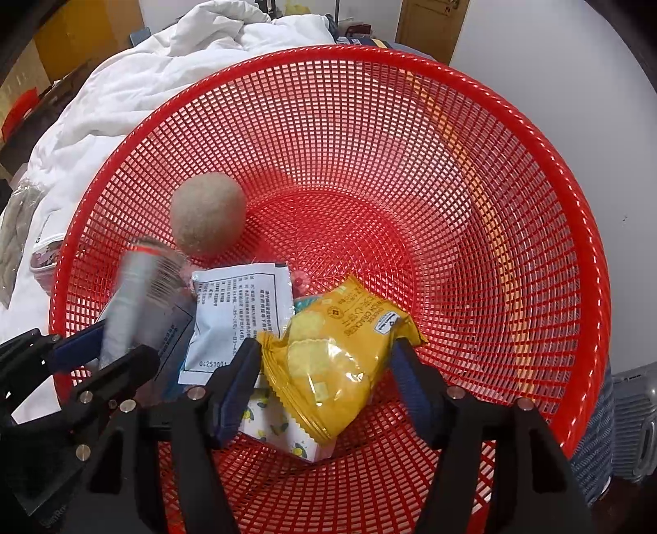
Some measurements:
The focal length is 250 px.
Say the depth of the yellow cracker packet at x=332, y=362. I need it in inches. roughly 4.1in
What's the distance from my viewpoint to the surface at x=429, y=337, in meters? roughly 0.166m
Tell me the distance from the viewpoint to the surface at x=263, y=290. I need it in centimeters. roughly 15.4cm
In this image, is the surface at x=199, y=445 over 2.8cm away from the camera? yep
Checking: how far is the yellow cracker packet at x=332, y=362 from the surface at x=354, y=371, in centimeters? roughly 1.0cm
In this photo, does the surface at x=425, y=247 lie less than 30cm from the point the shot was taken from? yep
